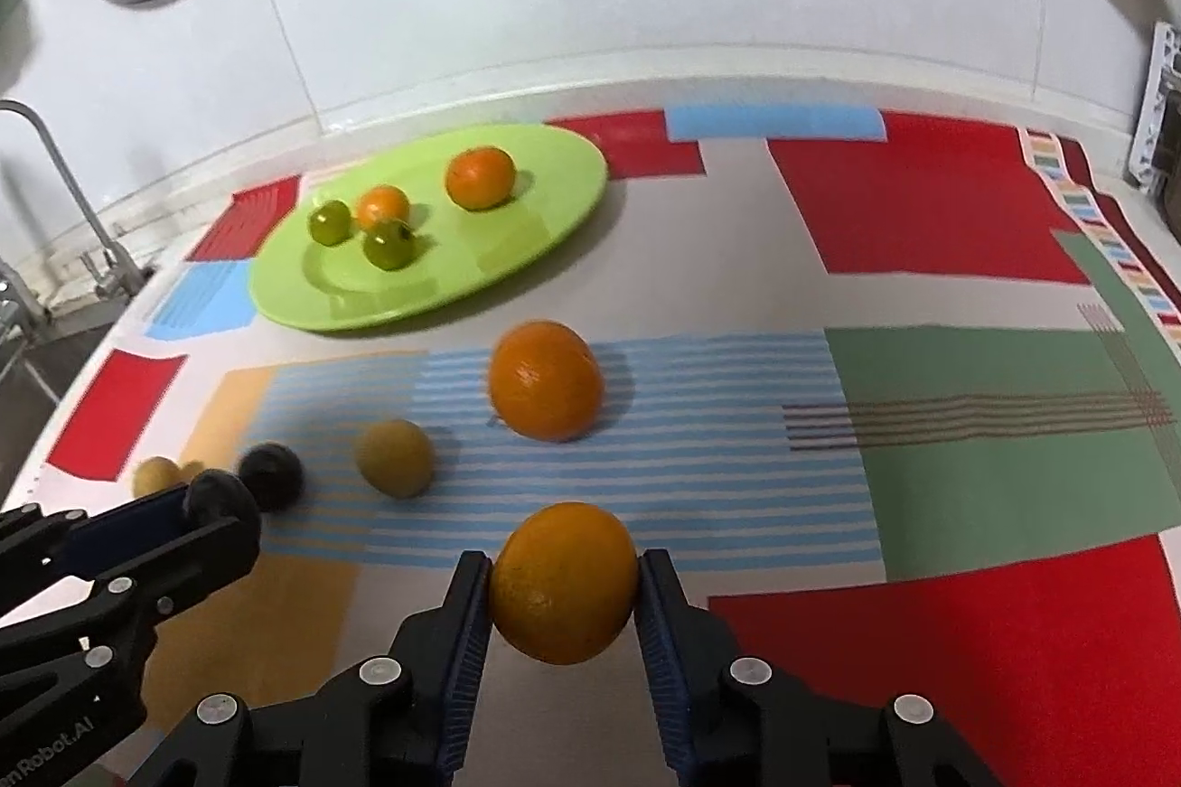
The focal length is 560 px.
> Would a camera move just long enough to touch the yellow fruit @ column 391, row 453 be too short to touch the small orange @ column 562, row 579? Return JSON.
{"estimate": "no"}
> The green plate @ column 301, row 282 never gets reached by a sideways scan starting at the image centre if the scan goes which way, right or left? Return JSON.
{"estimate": "right"}
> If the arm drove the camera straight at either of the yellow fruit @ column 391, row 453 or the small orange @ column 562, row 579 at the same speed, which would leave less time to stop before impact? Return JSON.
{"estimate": "the small orange"}
